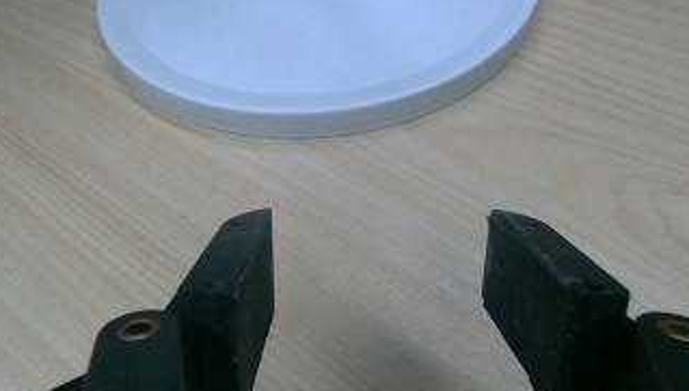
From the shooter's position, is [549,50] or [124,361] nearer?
[124,361]

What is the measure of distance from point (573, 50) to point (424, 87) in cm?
7.6

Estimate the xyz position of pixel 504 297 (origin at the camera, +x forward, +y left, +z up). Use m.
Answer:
(0.088, -0.030, -0.019)

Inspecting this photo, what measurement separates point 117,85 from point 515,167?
16.7cm

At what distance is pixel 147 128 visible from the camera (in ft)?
0.61

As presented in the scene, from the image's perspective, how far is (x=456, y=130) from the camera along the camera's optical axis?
0.18 meters

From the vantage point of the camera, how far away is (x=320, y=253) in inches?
5.90

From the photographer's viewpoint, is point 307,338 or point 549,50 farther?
point 549,50

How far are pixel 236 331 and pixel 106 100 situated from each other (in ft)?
0.54

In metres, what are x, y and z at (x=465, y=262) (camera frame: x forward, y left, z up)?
(0.146, -0.038, -0.021)

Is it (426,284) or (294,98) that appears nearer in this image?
(426,284)

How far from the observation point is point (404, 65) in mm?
184

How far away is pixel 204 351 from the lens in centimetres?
7.0

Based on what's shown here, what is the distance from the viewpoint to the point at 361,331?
134mm

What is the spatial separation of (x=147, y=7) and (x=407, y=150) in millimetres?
141

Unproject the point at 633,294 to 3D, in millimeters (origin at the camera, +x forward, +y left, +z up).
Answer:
(137, -85, -29)

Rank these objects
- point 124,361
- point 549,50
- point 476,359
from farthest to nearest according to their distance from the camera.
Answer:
point 549,50 → point 476,359 → point 124,361

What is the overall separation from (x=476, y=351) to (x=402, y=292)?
2.6cm

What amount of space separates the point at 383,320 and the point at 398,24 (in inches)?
5.00

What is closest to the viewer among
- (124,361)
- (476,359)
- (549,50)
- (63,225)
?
(124,361)

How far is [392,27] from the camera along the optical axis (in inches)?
7.87

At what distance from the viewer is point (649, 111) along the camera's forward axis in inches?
7.05

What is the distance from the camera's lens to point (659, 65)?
0.635ft
